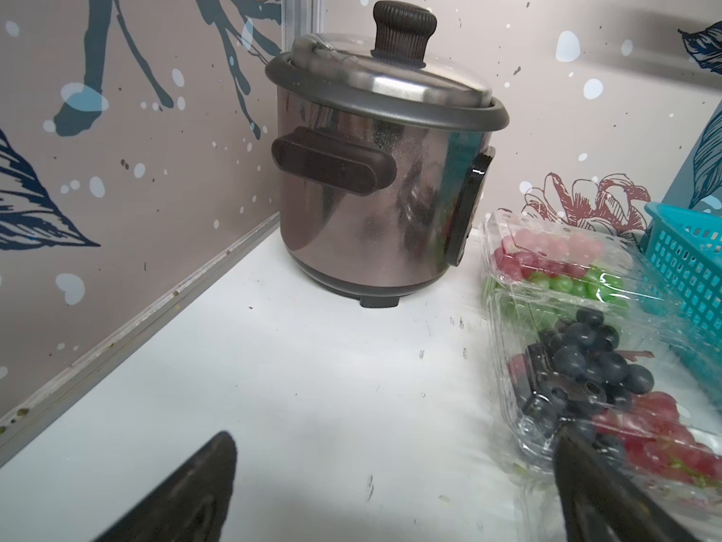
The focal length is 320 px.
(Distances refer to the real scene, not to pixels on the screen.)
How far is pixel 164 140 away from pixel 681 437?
442mm

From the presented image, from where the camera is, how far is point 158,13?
0.278 m

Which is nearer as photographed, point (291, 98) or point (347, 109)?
point (347, 109)

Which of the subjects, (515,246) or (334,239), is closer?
(334,239)

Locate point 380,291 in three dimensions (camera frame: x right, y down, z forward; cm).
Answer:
(1.9, 1.7, 27.9)

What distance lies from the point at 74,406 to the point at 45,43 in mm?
214

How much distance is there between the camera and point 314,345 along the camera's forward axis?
0.877ft

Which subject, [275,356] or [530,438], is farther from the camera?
[275,356]

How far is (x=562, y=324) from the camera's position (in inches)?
9.29

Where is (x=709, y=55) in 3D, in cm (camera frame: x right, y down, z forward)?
(42.1, -24.3, 33.7)

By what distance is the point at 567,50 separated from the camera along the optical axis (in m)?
0.377

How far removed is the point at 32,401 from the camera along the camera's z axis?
265 mm

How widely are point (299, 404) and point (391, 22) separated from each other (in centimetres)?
26.5

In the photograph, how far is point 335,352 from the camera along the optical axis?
26.3cm

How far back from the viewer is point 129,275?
0.319 m

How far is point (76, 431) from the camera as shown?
20.3 cm

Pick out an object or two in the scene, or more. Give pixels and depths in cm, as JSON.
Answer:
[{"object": "rice cooker", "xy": [373, 183], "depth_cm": 19.8}]

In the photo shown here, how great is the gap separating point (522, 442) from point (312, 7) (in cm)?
50.9
